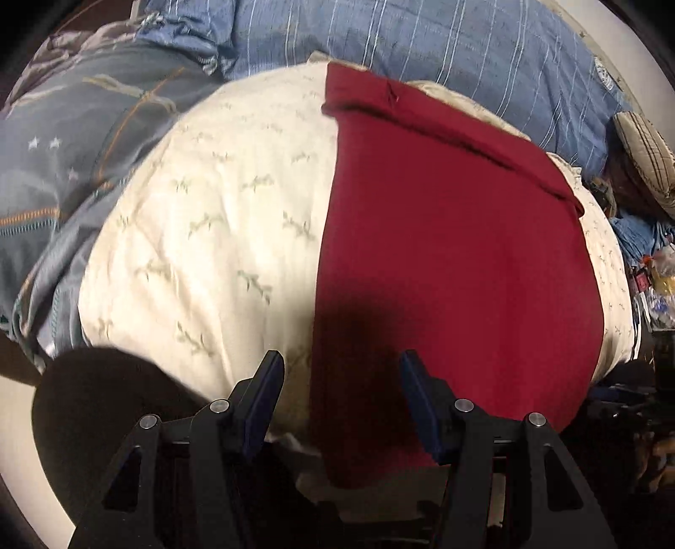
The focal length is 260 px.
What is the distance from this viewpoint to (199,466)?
0.05 meters

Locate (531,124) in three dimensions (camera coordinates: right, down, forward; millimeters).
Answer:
(498, -418, 434)

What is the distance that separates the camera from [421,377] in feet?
0.30

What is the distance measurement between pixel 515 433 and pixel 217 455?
0.09 metres

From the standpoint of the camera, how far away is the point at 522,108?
406mm

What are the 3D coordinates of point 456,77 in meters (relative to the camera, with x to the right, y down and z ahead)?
(0.260, -0.462, 0.390)

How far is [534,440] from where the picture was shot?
50 mm

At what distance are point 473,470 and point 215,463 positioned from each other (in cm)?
6.4

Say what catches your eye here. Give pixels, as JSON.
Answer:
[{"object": "checked pillow", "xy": [645, 156]}, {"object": "blue striped duvet", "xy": [422, 38]}, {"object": "dark red garment", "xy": [443, 236]}, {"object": "cream quilt", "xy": [202, 220]}]

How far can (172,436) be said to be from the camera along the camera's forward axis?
59 millimetres

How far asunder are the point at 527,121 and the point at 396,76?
14.32 inches

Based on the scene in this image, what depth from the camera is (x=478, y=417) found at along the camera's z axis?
0.07m

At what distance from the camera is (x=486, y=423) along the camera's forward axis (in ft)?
0.20

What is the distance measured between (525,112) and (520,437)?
2.386ft

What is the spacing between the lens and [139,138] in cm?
20.7
